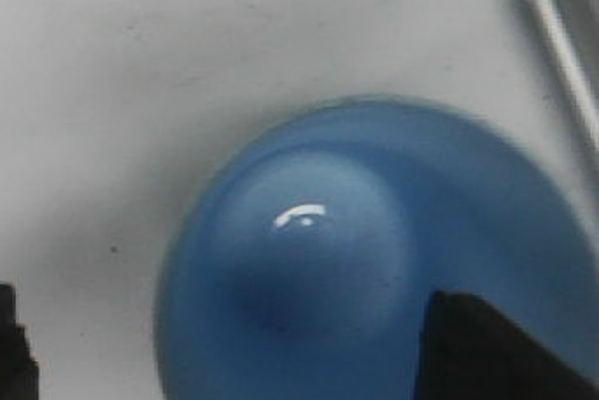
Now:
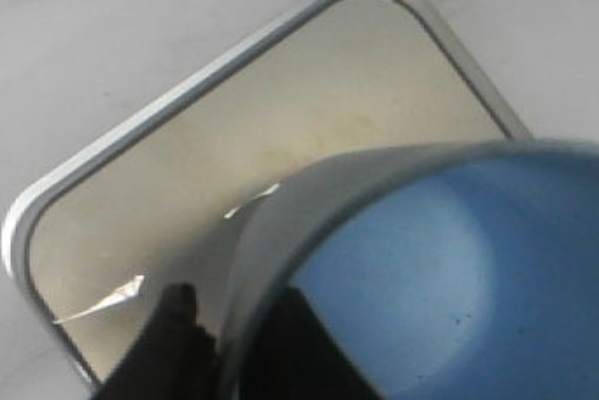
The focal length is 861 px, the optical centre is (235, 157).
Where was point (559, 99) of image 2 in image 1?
out of view
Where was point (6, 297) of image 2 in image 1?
out of view
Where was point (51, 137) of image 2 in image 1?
out of view
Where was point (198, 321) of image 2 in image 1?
on the gripper
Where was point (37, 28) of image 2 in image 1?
out of view
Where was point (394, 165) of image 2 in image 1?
out of view
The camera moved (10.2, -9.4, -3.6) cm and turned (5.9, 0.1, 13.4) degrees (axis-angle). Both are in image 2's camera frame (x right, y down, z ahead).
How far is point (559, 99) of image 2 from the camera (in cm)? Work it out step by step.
Match in image 1: out of view, so can't triangulate
Estimated depth ≈ 27.8 cm
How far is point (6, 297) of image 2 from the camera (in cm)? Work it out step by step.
Match in image 1: out of view, so can't triangulate
Estimated depth ≈ 26.0 cm
